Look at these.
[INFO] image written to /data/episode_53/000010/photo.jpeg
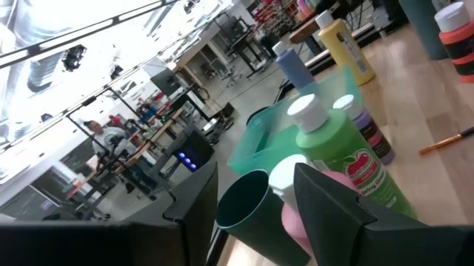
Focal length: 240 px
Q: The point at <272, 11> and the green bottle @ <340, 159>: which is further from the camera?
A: It's the point at <272, 11>.
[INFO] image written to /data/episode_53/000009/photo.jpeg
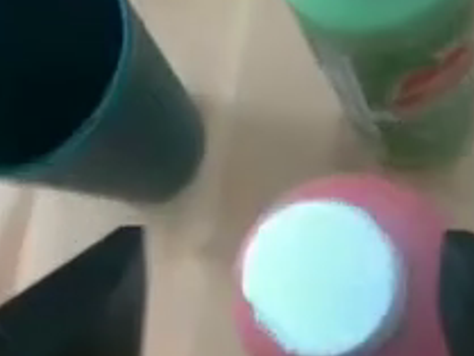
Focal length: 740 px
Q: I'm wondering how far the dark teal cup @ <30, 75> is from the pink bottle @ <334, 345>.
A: Looks like 0.6 feet.
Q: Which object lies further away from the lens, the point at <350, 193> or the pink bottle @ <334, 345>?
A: The point at <350, 193> is further away.
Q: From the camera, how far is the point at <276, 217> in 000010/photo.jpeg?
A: 0.8 feet, roughly.
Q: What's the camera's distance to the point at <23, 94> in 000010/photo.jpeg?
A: The point at <23, 94> in 000010/photo.jpeg sits about 10.4 feet away.
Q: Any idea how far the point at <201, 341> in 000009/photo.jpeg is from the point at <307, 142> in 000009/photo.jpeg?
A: Around 0.3 feet.
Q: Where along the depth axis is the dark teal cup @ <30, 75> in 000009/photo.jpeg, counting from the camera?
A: 0.9 feet, roughly.
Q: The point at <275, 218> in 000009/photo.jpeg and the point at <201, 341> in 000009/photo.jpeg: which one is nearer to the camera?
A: The point at <275, 218> in 000009/photo.jpeg is the nearer one.
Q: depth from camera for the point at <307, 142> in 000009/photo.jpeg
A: Close to 1.0 feet.
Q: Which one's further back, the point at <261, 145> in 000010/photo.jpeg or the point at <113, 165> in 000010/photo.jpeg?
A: The point at <113, 165> in 000010/photo.jpeg lies farther out.
